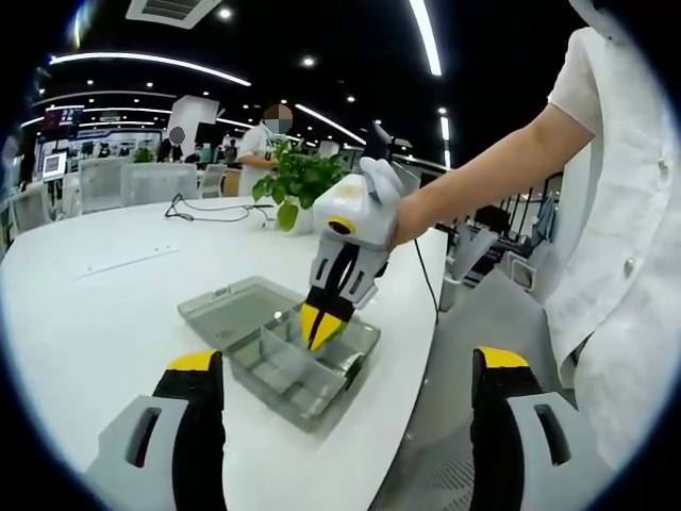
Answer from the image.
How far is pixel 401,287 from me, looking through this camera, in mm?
532
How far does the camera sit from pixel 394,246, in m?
0.250
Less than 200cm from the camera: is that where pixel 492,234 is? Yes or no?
yes
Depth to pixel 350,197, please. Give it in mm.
189
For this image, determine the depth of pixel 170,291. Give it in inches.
11.6
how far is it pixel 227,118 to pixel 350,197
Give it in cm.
598.7
